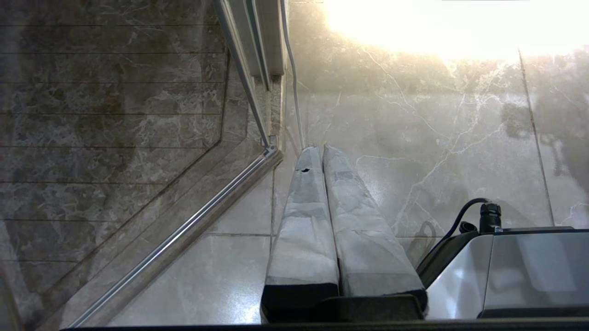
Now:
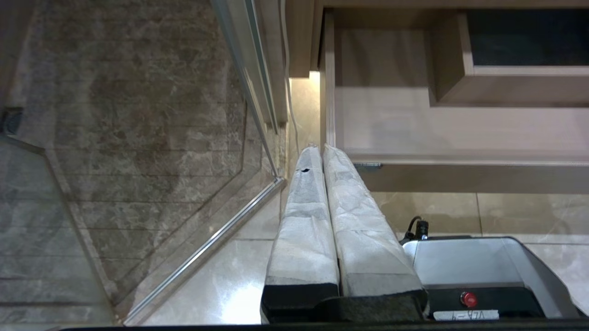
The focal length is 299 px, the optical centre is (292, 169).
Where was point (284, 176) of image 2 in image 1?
[278, 147]
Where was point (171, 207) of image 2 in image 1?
[123, 190]
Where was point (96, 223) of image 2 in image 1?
[17, 212]
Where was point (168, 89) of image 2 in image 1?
[125, 36]
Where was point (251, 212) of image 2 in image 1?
[233, 196]
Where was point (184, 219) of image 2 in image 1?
[140, 206]
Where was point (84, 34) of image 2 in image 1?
out of view
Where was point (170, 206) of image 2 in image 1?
[120, 189]
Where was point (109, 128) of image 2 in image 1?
[44, 85]
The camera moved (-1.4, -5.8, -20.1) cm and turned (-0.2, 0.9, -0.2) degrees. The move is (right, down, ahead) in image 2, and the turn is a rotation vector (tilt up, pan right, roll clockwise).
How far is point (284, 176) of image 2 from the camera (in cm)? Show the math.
Match in image 1: (278, 147)
Lens distortion: small
Corrected for the turn = (278, 147) rotated by (0.2, -0.9, 0.2) degrees = (273, 146)
Disparity in y = 146 - 176 = -30 px
Pixels from centre = 146 - 169 = -23 px
Depth = (focal length · move down - pixels from centre · move ahead) / disparity = (299 · (-5.8) - (-23) · (-20.1)) / (-30) = (-1734.2 - 462.3) / (-30) = -2196.5 / (-30) = 73.2 cm
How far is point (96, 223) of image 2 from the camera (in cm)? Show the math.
Match in image 1: (17, 212)
Lens distortion: small
Corrected for the turn = (17, 212) rotated by (0.2, -0.9, 0.2) degrees = (8, 211)
Disparity in x = 8 - 96 = -88 px
Pixels from centre = 8 - 292 = -284 px
Depth = (focal length · move right - pixels from centre · move ahead) / disparity = (299 · (-1.4) - (-284) · (-20.1)) / (-88) = (-418.6 - 5708.4) / (-88) = -6127 / (-88) = 69.6 cm
